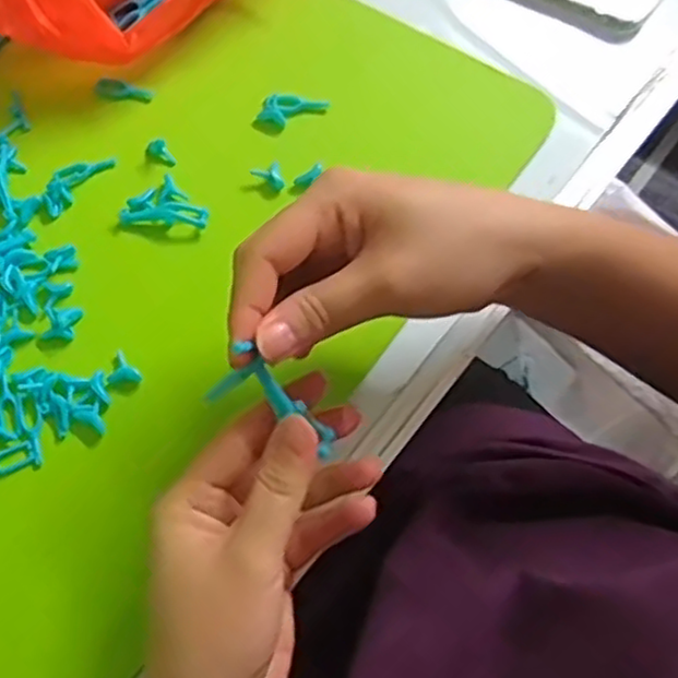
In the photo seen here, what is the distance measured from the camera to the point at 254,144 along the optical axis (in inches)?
16.73

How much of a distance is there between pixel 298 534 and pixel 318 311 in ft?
0.334

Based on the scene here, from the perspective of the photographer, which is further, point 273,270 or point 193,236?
point 193,236

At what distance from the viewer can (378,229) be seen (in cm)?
29.3

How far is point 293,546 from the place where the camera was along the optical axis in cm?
32.5

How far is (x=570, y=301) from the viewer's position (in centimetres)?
34.5

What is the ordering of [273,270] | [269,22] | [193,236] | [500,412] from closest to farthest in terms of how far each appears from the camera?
[273,270] < [193,236] < [269,22] < [500,412]

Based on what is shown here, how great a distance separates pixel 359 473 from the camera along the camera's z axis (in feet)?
1.063

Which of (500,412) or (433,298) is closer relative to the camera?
(433,298)

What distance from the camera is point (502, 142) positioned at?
0.439 m

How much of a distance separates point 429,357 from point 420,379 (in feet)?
0.039

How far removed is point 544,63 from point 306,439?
29.3 cm

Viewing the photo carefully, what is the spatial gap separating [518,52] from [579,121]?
0.191 feet

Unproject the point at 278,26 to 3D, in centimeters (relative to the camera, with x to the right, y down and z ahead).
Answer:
(-3.9, -19.7, 44.7)

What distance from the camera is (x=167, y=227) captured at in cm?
40.1

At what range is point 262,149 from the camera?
16.69 inches

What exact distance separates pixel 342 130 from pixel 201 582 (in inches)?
10.62

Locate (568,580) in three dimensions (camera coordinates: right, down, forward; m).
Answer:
(0.090, 0.098, 0.333)

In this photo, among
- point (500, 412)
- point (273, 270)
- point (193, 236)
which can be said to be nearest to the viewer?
point (273, 270)

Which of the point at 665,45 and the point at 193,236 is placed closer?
the point at 193,236

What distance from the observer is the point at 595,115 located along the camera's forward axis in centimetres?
44.6

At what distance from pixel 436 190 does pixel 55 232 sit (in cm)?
22.1

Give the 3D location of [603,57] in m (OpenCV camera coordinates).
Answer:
(0.151, -0.168, 0.458)
